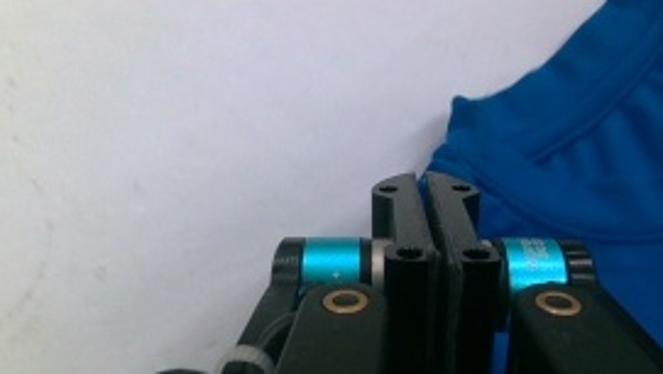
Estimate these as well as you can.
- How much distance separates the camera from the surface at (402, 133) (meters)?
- Roughly 0.143 meters.
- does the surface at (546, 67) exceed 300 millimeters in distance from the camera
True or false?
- False.
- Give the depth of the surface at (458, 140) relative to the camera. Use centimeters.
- Roughly 12.5 centimeters.
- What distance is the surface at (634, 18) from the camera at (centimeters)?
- Roughly 16.1 centimeters.
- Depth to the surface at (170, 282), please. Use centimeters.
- Roughly 12.0 centimeters.
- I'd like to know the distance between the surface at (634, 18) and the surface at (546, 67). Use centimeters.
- Roughly 3.8 centimeters.
